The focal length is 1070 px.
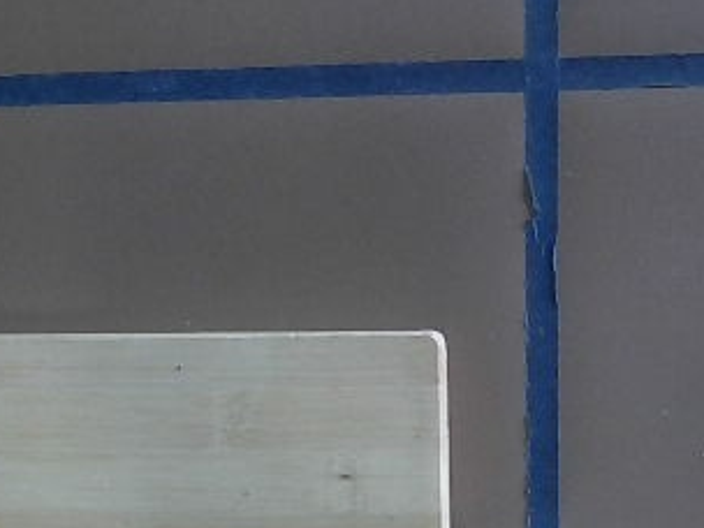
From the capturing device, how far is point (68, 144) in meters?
0.363

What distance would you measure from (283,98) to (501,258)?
0.281 ft

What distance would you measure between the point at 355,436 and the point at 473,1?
14.0 cm

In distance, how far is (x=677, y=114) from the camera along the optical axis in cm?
32.2

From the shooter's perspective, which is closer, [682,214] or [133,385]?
[682,214]

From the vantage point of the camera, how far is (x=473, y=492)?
1.093ft

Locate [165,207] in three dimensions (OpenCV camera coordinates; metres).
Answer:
(-0.059, -0.018, 0.355)

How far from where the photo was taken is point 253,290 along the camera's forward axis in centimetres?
34.9

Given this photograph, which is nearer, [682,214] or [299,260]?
[682,214]

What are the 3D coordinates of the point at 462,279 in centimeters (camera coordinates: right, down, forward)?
(3.4, 0.5, 33.5)

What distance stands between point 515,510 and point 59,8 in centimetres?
21.7

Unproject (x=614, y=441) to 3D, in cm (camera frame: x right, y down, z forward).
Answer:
(8.2, 5.5, 32.5)

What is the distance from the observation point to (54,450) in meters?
0.347

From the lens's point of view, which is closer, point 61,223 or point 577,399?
point 577,399

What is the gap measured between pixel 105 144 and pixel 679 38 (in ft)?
0.607

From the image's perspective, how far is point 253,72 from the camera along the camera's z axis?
350mm

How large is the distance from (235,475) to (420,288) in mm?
82

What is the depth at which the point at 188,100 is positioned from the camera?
35.4 centimetres

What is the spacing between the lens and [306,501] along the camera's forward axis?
331 millimetres

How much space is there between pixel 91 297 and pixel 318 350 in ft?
0.263

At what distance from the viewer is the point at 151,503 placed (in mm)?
340
